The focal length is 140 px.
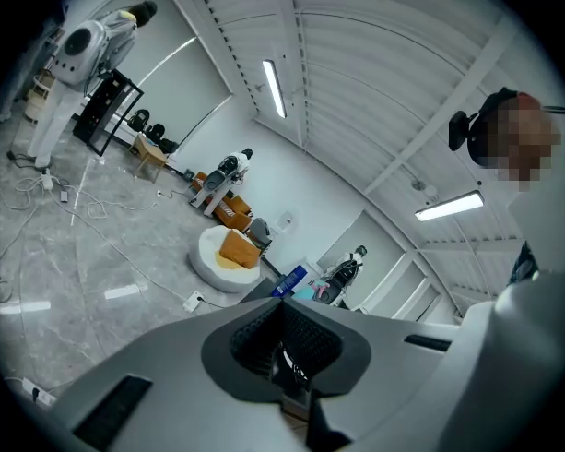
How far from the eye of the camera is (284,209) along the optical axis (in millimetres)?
3359

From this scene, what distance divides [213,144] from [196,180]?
4.451ft

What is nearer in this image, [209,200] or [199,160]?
[209,200]

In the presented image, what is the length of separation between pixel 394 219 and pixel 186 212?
4351mm

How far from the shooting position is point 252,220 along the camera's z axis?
333.8 centimetres

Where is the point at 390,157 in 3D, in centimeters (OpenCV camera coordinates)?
(174.1, -111.9, 176.0)

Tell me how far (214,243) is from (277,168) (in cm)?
266.1

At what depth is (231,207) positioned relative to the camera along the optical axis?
332.6cm

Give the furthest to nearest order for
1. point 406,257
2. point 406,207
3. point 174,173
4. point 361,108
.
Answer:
point 174,173 → point 406,257 → point 406,207 → point 361,108

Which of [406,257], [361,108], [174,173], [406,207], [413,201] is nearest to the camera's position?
[361,108]

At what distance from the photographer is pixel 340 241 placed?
3118mm

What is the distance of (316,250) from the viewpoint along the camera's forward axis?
314.7 centimetres

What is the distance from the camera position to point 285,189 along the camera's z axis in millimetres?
3410

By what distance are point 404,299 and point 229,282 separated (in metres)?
4.201

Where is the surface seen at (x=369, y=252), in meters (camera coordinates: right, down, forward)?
(2.096, 0.639, 2.991)

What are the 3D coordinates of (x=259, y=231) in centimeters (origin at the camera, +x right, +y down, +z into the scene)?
(-39.2, 8.6, 233.0)

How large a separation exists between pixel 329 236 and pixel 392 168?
6.301 ft

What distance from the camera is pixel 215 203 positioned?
275.3cm

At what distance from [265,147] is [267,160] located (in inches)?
19.07

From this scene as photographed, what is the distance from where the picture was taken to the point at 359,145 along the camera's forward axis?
2097 millimetres

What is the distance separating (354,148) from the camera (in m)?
2.287

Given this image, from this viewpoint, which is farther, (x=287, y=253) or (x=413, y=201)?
(x=287, y=253)

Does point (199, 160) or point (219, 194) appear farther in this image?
point (199, 160)
